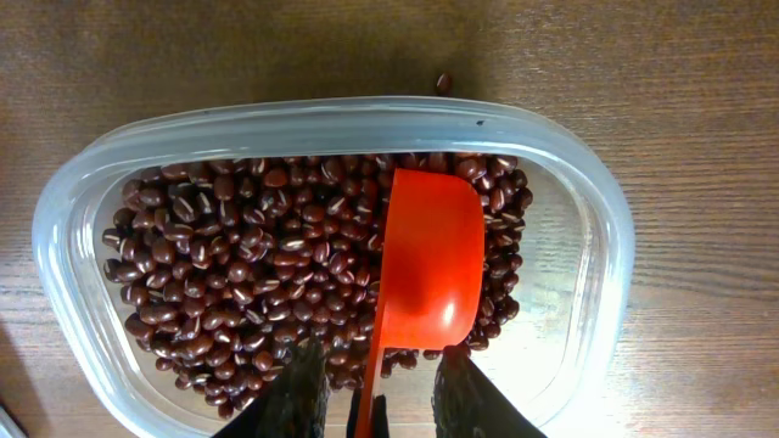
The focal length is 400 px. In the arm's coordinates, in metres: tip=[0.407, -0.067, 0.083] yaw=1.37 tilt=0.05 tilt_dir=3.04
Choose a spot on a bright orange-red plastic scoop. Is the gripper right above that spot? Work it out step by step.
Bright orange-red plastic scoop: at (433, 232)
Going straight down, the gripper lands at: (386, 315)
Error right in the picture ≈ 0.014 m
Error up in the picture ≈ 0.021 m
Picture right, in the arm's axes = (cos(yaw), sin(yaw)) = (cos(1.37), sin(1.37)) = (0.199, 0.980)
Picture up, in the arm's axes = (-sin(yaw), cos(yaw)) = (-0.980, 0.199)
Move = error right × picture right + error up × picture up = 0.014 × (0.199, 0.980) + 0.021 × (-0.980, 0.199) = (-0.018, 0.018) m
Goal = tip + move = (0.407, -0.067) + (-0.018, 0.018) = (0.389, -0.049) m
Length of the move = √((-0.018)² + 0.018²) = 0.025 m
Lined up (within 0.02 m)? 0.025 ≥ 0.02, so no
